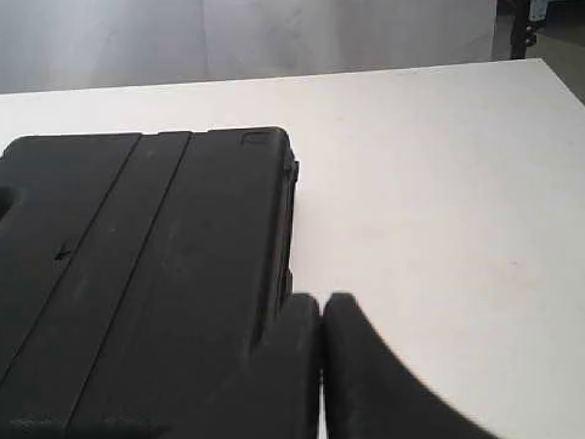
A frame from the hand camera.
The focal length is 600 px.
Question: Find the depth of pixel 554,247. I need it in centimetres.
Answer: Approximately 40 cm

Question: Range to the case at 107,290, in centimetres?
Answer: Approximately 31 cm

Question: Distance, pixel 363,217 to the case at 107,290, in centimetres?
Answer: Approximately 20 cm

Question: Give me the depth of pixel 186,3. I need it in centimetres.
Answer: Approximately 79 cm

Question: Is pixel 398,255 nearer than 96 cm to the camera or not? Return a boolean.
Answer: True

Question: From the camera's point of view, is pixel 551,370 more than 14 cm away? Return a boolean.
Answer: True

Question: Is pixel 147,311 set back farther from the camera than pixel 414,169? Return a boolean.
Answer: False

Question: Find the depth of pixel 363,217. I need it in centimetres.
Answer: Approximately 45 cm

